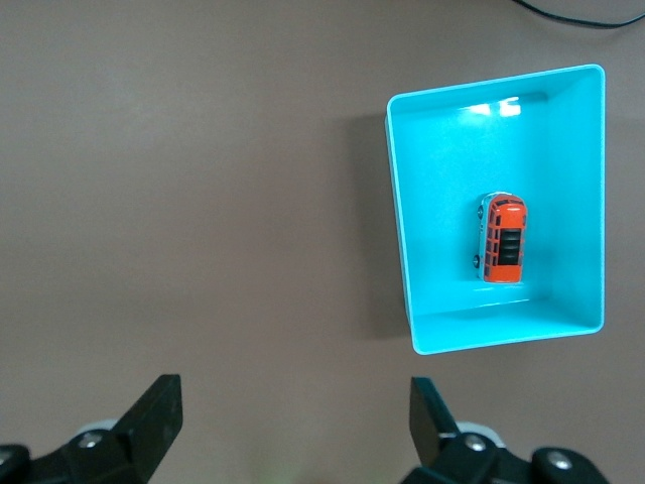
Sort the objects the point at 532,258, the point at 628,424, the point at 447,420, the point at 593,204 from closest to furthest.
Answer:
the point at 447,420 → the point at 593,204 → the point at 532,258 → the point at 628,424

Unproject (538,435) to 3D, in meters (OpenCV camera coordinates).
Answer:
(0.350, 0.314, 0.633)

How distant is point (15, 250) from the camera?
23.10 inches

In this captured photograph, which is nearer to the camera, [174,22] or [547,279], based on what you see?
[174,22]

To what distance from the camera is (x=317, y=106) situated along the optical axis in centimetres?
53.5

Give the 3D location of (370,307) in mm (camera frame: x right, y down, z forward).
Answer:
(69, 96, 594)

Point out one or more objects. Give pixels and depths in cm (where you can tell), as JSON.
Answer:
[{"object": "blue box", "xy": [403, 223]}, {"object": "small orange bus", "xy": [503, 241], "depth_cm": 51.4}]

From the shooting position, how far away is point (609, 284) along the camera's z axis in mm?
578

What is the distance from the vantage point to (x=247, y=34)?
1.698 ft

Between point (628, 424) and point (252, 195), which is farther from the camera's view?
point (628, 424)

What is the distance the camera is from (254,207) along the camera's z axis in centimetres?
56.5

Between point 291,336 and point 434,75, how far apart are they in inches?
16.92

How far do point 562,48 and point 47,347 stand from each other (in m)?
0.878

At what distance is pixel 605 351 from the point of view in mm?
600

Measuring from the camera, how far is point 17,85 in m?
0.538

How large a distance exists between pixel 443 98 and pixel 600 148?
0.188 metres

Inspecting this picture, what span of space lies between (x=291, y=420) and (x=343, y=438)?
9.0 centimetres

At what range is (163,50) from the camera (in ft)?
1.719
